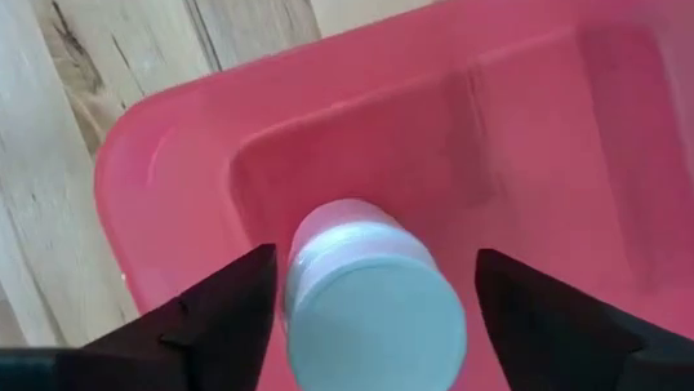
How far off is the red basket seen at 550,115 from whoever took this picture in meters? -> 0.155 metres
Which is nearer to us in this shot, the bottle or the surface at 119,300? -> The bottle
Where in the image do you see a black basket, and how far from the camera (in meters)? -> There isn't a black basket in this view.
